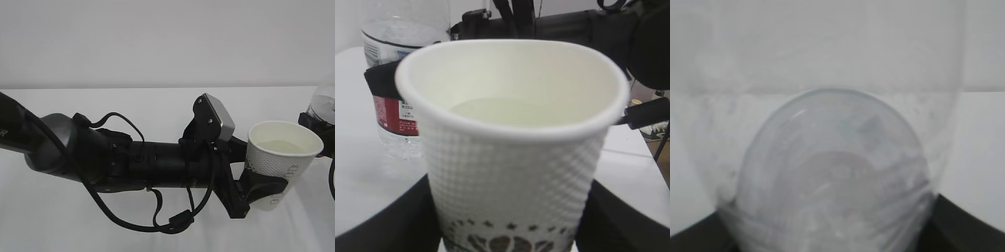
Pixel column 648, row 244 sits 6.4 cm from the camera.
Pixel column 340, row 11 lies at roughly 52.3 cm from the camera.
The estimated depth of pixel column 648, row 198 from the camera is 30.3 cm.
In camera coordinates, pixel column 632, row 196 has a depth of 30.2 cm.
